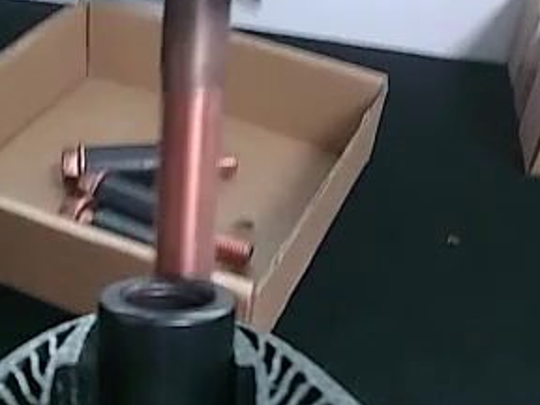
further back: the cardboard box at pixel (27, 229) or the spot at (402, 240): The spot at (402, 240)
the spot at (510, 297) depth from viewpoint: 13.5 inches
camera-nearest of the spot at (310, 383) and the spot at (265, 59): The spot at (310, 383)
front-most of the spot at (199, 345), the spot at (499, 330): The spot at (199, 345)
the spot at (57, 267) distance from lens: 11.6 inches
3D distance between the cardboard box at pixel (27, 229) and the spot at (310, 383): 7.7 inches
